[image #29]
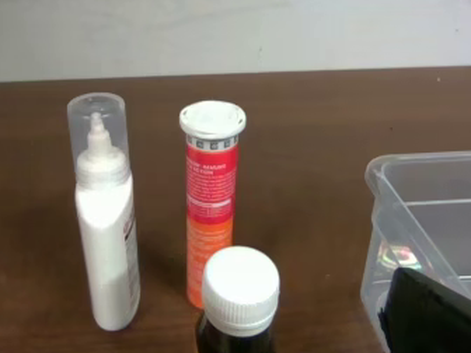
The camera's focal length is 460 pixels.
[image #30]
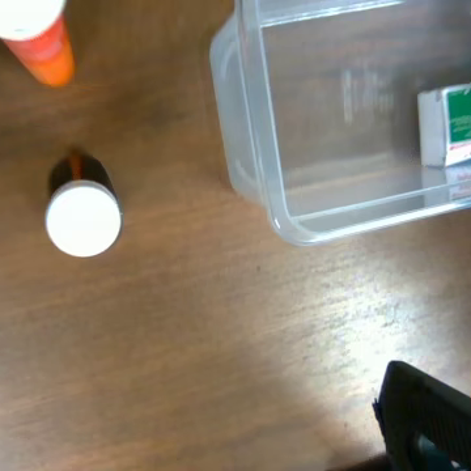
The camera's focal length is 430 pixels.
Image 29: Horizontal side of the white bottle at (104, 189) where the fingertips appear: right
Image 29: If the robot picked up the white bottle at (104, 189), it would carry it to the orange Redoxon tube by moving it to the right in the frame.
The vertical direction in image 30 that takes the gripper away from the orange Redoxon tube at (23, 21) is down.
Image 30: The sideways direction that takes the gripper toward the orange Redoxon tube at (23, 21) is left.
